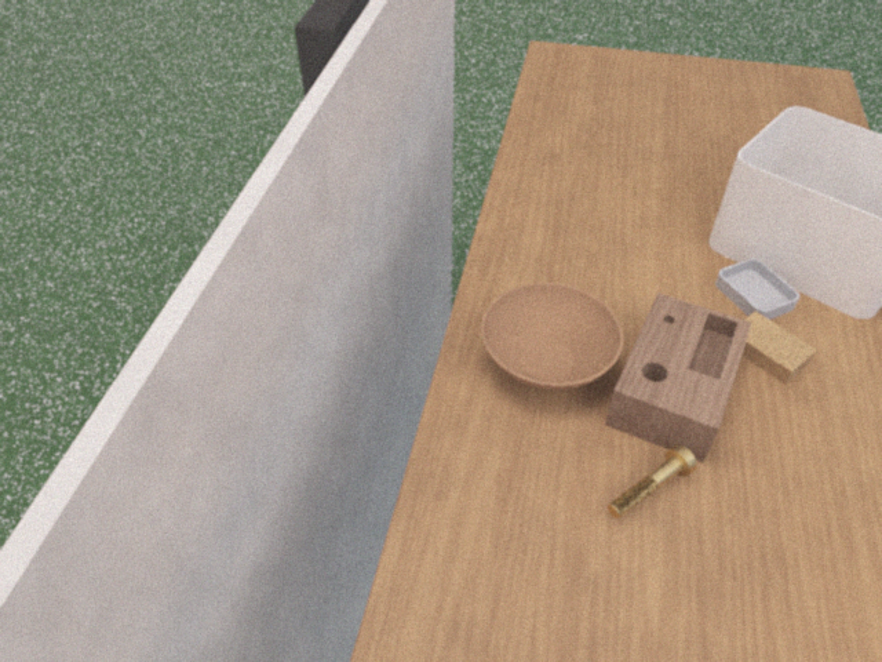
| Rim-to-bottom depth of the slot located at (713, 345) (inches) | 0.9 |
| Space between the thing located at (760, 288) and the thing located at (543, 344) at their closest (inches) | 7.1 |
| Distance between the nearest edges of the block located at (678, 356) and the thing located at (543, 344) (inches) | 0.4 |
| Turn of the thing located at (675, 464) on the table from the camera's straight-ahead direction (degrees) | 53 |
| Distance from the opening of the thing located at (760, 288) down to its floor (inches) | 0.6 |
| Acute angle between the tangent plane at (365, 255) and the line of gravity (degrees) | 0 |
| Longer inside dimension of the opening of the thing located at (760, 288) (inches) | 3.0 |
